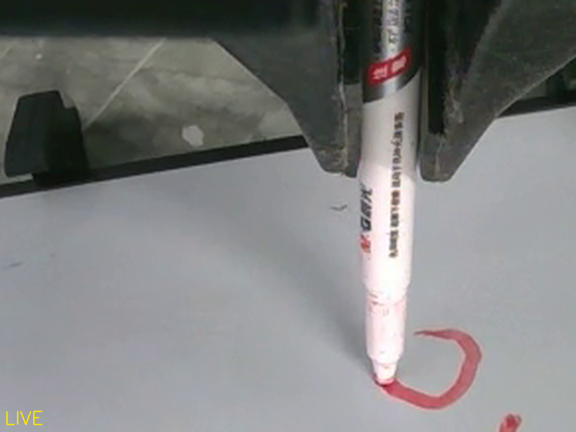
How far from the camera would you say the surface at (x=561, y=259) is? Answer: Roughly 20.1cm from the viewpoint.
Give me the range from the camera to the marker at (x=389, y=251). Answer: That's 15.5cm.
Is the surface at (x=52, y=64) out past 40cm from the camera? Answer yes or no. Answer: no
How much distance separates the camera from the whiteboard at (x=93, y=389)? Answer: The depth is 20.0cm.
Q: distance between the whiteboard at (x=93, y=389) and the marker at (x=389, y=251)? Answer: That's roughly 8.5cm.
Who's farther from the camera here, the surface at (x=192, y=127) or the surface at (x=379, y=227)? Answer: The surface at (x=192, y=127) is further.
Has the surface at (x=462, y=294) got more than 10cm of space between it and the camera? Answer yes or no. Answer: yes
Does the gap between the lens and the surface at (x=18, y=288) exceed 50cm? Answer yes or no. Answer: no
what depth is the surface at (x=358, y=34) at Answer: I'd say 11.7cm.
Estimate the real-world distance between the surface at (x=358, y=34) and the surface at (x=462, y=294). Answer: 10.0cm
